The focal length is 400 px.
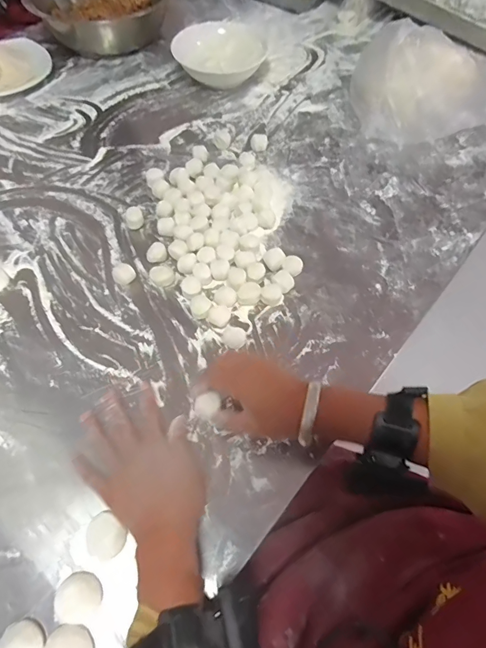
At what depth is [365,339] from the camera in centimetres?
47.9

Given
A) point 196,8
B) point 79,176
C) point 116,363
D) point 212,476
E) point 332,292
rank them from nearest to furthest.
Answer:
point 212,476, point 116,363, point 332,292, point 79,176, point 196,8

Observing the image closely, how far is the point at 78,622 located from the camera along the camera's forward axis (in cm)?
33.2

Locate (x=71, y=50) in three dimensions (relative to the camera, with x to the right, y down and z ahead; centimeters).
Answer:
(-33.5, -53.4, 79.9)

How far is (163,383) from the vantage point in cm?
44.6

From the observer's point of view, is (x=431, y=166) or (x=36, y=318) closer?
(x=36, y=318)

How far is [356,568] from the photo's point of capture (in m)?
0.360

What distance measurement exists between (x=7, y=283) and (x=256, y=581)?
0.468 meters

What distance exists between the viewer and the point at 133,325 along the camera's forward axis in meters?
0.487

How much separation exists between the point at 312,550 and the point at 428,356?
7.473 feet

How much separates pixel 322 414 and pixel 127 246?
357 millimetres

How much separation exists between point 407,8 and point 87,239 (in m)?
0.758

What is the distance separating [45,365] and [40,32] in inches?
30.43

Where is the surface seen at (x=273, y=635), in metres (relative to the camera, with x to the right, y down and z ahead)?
(0.030, 0.308, 0.381)

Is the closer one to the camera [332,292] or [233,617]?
[233,617]

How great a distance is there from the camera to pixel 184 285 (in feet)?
1.629

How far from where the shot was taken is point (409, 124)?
66.2 centimetres

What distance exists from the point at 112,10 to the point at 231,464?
2.682ft

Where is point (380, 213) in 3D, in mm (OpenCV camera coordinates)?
(200, -160, 585)

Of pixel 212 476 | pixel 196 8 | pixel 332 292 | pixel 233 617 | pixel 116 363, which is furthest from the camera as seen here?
pixel 196 8

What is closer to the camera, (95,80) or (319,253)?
(319,253)

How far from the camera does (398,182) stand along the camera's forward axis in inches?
24.26

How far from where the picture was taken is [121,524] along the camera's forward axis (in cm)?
36.3
